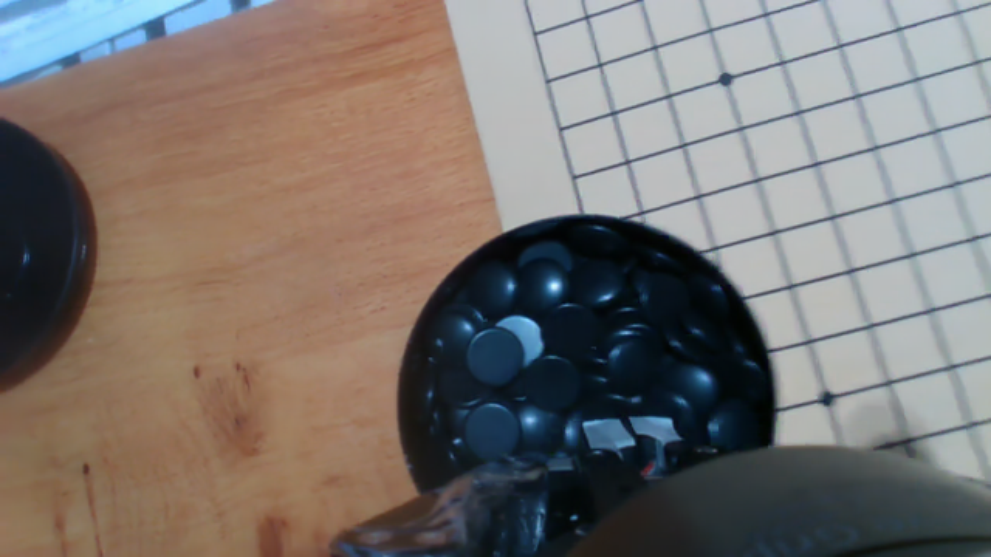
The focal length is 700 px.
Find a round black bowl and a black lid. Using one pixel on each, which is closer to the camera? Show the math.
Round black bowl: at (586, 327), depth ≈ 25.2 cm
Black lid: at (47, 217), depth ≈ 31.6 cm
Compare the depths: 25.2 < 31.6
Closer to the camera: round black bowl
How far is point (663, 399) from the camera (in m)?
0.244
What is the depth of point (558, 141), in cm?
30.1
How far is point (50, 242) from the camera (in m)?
0.314
